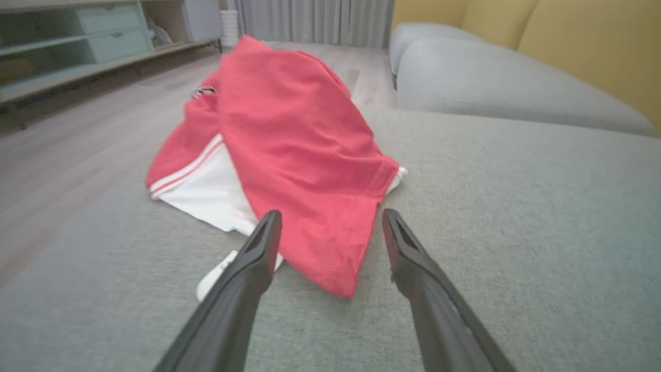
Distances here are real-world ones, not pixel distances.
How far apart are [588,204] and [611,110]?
596 millimetres

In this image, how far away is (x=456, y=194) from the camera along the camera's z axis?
0.715ft

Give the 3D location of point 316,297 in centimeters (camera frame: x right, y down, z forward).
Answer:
(-0.8, 6.0, 15.1)

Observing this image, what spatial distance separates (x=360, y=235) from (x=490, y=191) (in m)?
0.142

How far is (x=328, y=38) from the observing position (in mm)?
3244

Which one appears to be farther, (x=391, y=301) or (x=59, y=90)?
(x=59, y=90)

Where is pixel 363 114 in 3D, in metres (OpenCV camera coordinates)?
(0.048, -0.123, 0.373)

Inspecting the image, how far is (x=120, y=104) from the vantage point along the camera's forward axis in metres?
1.389

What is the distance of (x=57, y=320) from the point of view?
141 mm

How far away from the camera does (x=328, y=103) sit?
0.678 feet

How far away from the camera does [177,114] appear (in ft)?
4.255

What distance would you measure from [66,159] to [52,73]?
2.570 feet

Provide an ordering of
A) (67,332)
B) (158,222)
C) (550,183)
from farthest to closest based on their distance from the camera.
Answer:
(550,183), (158,222), (67,332)

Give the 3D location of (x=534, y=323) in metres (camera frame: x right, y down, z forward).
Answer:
(0.116, 0.072, 0.139)

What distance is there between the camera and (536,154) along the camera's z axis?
0.902ft

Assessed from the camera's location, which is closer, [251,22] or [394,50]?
[394,50]

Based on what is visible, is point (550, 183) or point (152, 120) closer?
point (550, 183)

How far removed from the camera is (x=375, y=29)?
310.9 cm

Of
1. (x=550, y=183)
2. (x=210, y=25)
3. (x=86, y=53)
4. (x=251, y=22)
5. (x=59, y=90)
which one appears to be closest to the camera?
(x=550, y=183)

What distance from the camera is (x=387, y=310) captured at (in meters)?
0.146

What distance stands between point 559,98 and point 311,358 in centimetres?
78.0

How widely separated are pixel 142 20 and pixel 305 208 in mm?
2252

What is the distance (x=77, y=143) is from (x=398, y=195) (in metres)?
1.436
